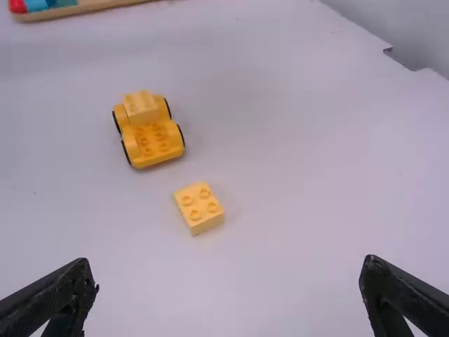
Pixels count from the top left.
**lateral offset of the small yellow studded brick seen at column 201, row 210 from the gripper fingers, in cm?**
Roughly 2.2 centimeters left for the small yellow studded brick seen at column 201, row 210.

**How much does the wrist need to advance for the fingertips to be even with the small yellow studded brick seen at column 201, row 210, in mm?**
Around 128 millimeters to go.

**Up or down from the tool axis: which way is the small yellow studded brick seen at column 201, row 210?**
To aim directly at the small yellow studded brick seen at column 201, row 210, the end effector must shift, in its own frame, down.

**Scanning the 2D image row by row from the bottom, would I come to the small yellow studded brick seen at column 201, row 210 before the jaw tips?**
No.

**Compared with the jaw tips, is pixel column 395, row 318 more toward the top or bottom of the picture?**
Pixel column 395, row 318 is closer to the bottom edge than the jaw tips.

